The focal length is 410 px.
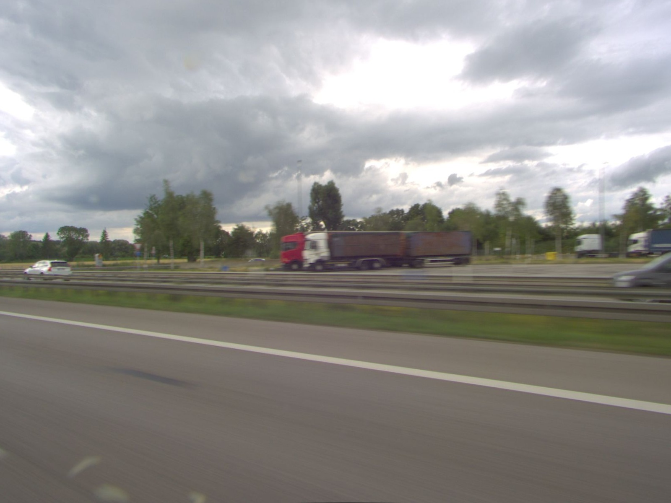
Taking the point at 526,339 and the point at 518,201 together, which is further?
the point at 518,201

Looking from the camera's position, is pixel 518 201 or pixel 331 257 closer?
pixel 331 257

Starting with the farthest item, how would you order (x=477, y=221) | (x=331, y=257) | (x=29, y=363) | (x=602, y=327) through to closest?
(x=477, y=221) > (x=331, y=257) > (x=602, y=327) > (x=29, y=363)

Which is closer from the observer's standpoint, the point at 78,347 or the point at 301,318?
the point at 78,347

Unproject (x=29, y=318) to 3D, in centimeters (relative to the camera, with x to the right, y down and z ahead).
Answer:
(-821, 174, 1128)

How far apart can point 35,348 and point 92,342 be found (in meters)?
0.85

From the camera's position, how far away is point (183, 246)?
236 ft

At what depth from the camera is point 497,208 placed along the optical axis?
51856 mm

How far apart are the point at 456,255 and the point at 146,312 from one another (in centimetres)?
3696

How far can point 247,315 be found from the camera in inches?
447

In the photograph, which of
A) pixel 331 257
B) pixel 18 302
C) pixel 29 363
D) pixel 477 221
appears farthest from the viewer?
pixel 477 221

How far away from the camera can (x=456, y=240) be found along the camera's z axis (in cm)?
4340

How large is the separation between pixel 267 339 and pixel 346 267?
110 feet

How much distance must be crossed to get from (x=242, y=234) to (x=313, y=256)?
4055 centimetres

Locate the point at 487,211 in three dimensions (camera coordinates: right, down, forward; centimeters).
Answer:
(2467, -616, 6592)

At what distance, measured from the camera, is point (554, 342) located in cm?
714

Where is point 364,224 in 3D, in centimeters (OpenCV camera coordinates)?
(458, -405, 6420)

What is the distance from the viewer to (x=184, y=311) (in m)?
12.6

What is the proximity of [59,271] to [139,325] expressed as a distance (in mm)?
29343

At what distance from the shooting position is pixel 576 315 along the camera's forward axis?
7.29 m

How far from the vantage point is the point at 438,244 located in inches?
1695

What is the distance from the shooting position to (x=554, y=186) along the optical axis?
48798 millimetres

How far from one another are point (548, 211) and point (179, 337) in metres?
53.8
